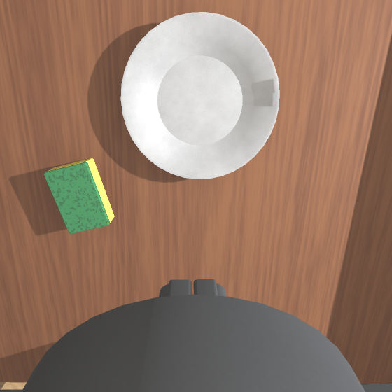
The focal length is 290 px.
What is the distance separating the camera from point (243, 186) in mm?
389

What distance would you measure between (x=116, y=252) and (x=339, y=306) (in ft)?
1.160

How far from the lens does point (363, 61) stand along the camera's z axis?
340mm

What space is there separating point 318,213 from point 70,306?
39.5 cm

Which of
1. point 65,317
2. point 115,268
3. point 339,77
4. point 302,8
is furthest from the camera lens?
point 65,317

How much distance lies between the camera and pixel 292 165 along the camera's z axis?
0.380 metres

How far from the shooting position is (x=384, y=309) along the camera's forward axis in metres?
0.458

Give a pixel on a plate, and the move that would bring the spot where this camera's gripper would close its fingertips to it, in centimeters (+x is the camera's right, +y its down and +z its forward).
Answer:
(200, 95), offset (0.7, -16.0, 22.4)

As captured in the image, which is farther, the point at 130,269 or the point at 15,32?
the point at 130,269

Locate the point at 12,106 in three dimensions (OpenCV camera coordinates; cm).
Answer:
(-22.3, -10.8, 35.3)

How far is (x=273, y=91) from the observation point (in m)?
0.330

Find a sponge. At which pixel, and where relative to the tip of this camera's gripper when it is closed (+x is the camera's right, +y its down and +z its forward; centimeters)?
(80, 196), offset (-14.3, -4.0, 23.9)

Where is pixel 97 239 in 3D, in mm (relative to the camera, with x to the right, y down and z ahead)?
(-141, 62, 413)

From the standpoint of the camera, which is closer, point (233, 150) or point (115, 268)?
point (233, 150)

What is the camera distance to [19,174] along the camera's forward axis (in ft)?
1.250

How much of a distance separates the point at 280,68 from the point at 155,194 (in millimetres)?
219

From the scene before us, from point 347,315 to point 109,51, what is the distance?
50.7 centimetres

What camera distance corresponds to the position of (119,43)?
332 mm

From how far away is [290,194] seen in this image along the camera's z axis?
39.3 cm
